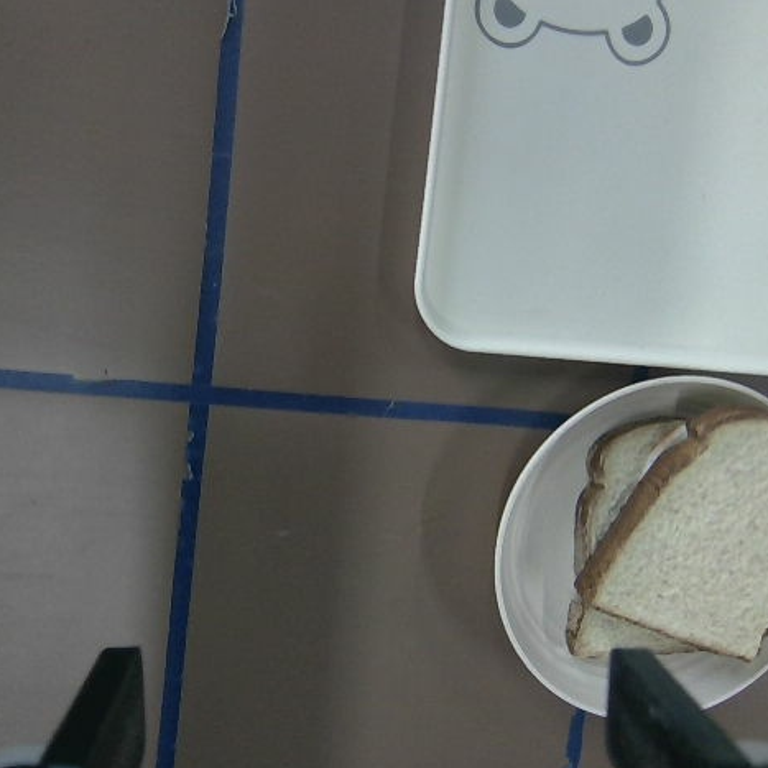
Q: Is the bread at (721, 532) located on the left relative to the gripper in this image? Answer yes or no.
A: No.
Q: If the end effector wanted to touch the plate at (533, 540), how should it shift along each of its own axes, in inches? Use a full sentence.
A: In the end effector's own frame, reaching the plate at (533, 540) takes a move of 4.2 inches to the right, 1.8 inches down and 9.5 inches forward.
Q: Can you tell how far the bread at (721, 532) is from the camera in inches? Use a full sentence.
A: In this image, the depth of the bread at (721, 532) is roughly 15.1 inches.
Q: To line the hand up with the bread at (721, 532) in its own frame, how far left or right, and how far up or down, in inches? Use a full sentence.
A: To center the bread at (721, 532) on the tool axis, the gripper moves 7.7 inches to the right and 1.4 inches down.
